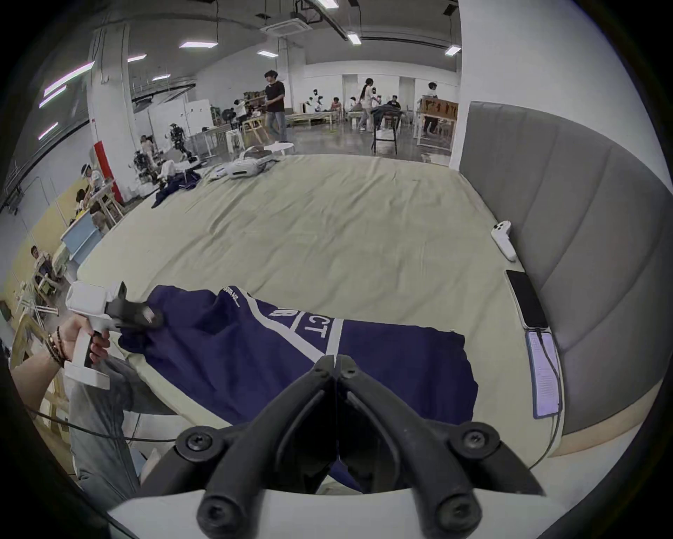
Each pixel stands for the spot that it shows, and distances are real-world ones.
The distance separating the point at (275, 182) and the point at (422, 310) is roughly 666 mm.
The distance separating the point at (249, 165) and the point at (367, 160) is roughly 541 mm.
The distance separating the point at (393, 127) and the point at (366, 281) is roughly 3019 mm.
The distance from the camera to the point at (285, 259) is 394 mm.
